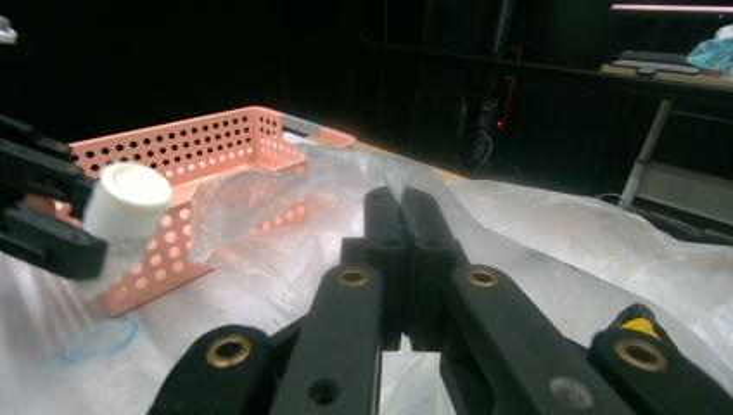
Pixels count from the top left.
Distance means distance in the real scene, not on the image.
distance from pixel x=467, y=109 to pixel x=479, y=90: 12.3 cm
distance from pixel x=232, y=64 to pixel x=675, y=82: 112.6 cm
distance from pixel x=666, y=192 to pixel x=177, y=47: 169.5 cm
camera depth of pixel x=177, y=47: 97.0 cm
